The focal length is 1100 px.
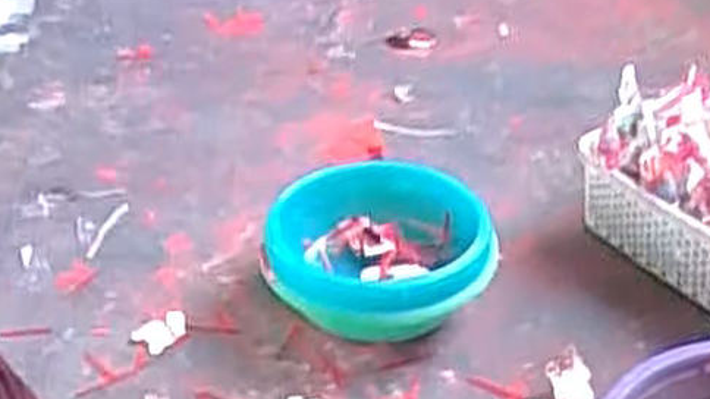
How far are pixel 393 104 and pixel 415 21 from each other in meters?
0.245

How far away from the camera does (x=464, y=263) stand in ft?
3.603

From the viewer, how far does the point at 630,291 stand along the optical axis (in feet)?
3.977

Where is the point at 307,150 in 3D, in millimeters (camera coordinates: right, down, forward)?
(-65, -65, 1474)

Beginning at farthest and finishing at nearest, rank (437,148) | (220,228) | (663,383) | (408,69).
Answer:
(408,69), (437,148), (220,228), (663,383)

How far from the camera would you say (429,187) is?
4.003ft

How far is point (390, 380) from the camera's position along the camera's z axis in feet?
3.627

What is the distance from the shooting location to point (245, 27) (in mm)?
1837

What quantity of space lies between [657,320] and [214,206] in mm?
518

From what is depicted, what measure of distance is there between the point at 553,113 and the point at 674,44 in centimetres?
24.7

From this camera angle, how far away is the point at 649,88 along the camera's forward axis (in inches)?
50.15

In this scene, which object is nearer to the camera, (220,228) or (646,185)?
(646,185)

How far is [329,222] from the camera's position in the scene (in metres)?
1.231

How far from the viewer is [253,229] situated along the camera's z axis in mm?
1325

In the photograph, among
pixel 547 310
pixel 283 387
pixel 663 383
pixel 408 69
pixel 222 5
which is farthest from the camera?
pixel 222 5

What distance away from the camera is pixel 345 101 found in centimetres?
155.1

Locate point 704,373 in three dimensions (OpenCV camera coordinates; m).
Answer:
(0.292, 0.147, 0.978)

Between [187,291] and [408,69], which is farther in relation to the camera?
[408,69]

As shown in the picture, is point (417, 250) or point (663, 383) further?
point (417, 250)

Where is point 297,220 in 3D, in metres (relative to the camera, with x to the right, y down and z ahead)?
(-0.065, 0.023, 1.219)

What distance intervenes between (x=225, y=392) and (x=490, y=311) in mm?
303

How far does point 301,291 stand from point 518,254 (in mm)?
260

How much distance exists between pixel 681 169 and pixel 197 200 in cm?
55.8
